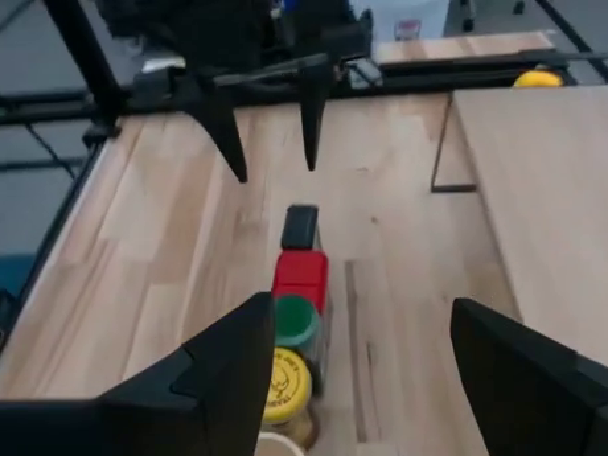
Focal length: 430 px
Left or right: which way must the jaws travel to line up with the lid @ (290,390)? left
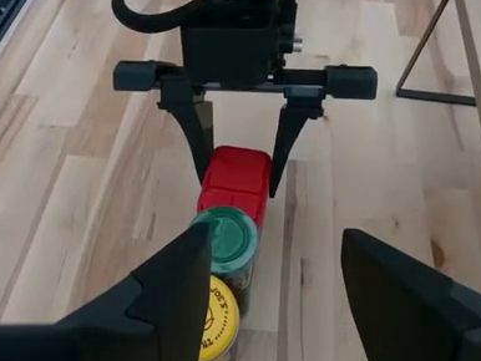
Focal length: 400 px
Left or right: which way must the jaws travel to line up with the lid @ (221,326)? left
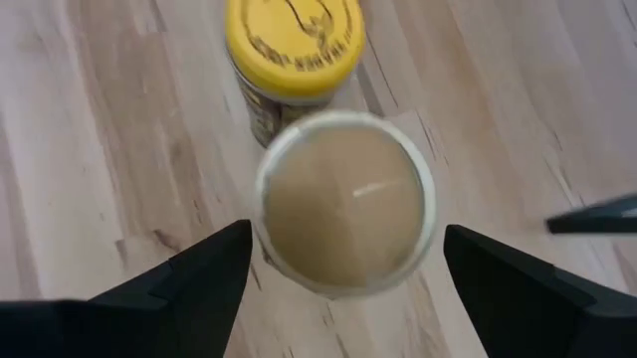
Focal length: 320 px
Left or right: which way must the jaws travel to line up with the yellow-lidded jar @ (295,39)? left
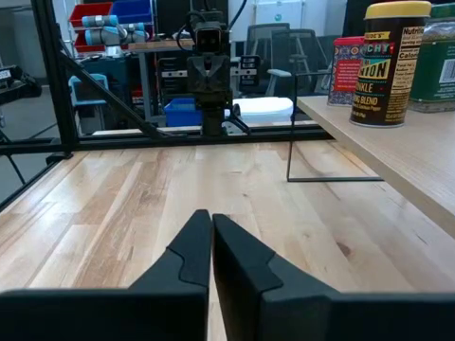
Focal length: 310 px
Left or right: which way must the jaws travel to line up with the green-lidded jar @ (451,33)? right
